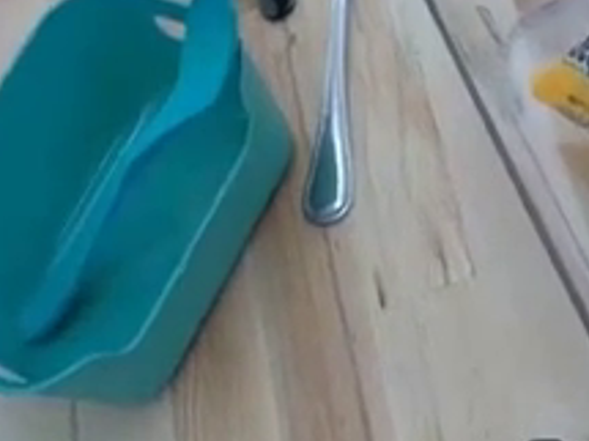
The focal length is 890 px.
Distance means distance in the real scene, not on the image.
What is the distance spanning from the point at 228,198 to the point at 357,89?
0.08 meters

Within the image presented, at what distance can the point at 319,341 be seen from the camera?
34.3 cm

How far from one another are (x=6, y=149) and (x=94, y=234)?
0.163ft

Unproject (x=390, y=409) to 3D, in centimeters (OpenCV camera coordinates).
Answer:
(3.5, 6.8, 31.8)

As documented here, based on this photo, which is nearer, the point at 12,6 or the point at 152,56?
the point at 152,56

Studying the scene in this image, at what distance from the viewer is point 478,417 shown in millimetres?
301

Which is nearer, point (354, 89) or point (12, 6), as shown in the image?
point (354, 89)

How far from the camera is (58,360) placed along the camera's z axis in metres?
0.39

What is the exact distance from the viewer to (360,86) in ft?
1.26

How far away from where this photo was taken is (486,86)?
14.01 inches

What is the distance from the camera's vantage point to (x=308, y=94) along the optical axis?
1.298ft

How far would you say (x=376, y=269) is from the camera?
1.130 ft

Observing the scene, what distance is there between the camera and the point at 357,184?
14.37 inches

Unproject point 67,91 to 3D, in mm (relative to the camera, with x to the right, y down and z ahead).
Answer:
(-90, -51, 403)

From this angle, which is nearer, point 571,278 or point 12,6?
point 571,278

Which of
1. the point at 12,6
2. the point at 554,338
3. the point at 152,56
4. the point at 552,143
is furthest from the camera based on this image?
the point at 12,6

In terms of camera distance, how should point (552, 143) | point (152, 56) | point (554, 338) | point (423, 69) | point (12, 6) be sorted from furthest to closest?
1. point (12, 6)
2. point (152, 56)
3. point (423, 69)
4. point (552, 143)
5. point (554, 338)

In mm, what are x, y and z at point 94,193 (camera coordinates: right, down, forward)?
(-84, -11, 422)

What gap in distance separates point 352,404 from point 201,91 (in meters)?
0.12

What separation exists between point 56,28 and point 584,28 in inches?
8.23

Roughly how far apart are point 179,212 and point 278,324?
0.07 metres

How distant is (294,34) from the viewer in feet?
1.35

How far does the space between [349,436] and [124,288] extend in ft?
0.41
